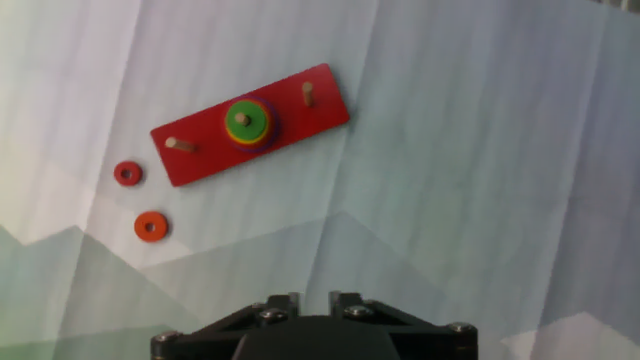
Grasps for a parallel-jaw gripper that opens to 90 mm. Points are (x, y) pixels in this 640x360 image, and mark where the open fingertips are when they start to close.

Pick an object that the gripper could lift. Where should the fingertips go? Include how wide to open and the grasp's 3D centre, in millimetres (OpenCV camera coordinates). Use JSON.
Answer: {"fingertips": [[235, 91], [261, 158]], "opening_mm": 64, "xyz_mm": [-67, -46, 404]}

